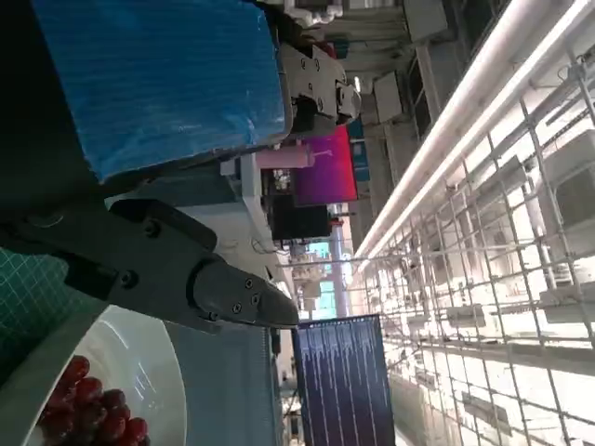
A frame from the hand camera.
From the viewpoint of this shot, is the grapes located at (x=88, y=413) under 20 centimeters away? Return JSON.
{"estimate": false}
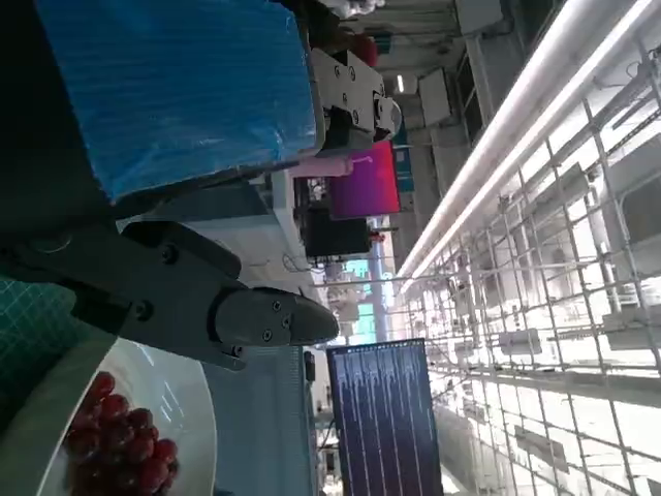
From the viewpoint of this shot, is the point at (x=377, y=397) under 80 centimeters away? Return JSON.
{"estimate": false}
